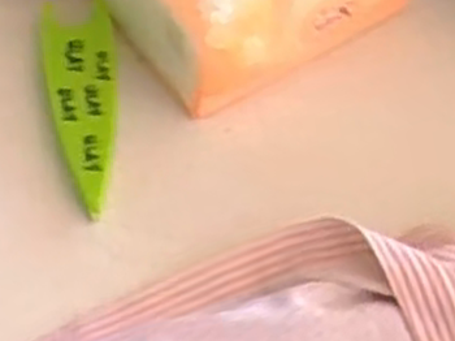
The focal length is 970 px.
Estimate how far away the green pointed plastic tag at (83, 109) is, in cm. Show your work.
Edge pixels: (74, 22), (92, 219)
True size ≈ 8.2 cm
Apparent size = √((92 - 74)² + (219 - 22)²) = 198 px
Distance from the camera = focal length · true size / apparent size = 970 · 8.2 / 198 = 40.2 cm
